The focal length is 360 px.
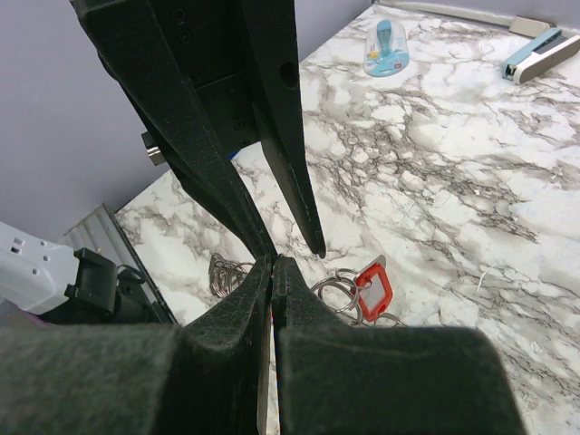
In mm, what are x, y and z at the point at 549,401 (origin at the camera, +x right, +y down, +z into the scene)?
(231, 163, 316)

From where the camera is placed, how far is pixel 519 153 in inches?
18.15

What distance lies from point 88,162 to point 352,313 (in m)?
0.532

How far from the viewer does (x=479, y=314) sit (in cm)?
37.2

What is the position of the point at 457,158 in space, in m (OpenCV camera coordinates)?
(0.228, -0.084, 0.489)

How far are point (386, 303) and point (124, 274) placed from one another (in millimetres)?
398

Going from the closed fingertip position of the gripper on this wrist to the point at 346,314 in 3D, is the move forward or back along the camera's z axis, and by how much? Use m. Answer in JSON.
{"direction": "forward", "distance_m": 0.270}

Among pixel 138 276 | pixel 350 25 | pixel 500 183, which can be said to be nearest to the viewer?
pixel 500 183

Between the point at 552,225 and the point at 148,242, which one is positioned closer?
the point at 552,225

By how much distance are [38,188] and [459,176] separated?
0.673 meters

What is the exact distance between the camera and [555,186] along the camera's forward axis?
421 millimetres

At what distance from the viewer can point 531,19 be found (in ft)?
1.879

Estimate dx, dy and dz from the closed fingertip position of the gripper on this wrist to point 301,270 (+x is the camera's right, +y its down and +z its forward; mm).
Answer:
(20, 49, 322)

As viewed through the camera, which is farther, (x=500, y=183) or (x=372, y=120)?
(x=372, y=120)

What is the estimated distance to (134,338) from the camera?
0.034 m

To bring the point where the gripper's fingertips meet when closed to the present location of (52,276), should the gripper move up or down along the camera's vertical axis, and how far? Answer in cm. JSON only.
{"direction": "down", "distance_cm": 4.1}

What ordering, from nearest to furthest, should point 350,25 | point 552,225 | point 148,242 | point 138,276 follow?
point 552,225, point 138,276, point 148,242, point 350,25

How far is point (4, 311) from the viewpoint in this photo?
1.973 ft

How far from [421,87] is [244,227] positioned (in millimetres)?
544

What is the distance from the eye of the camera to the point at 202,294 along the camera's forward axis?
0.501 meters

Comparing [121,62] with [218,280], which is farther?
[218,280]

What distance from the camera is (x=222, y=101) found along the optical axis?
16.3 centimetres

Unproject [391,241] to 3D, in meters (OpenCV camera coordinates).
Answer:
(0.127, 0.028, 0.451)

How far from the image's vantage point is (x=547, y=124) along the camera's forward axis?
0.471 metres

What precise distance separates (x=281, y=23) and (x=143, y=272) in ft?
1.691

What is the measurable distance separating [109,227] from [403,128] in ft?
1.772

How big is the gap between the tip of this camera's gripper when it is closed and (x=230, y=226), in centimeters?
3.9
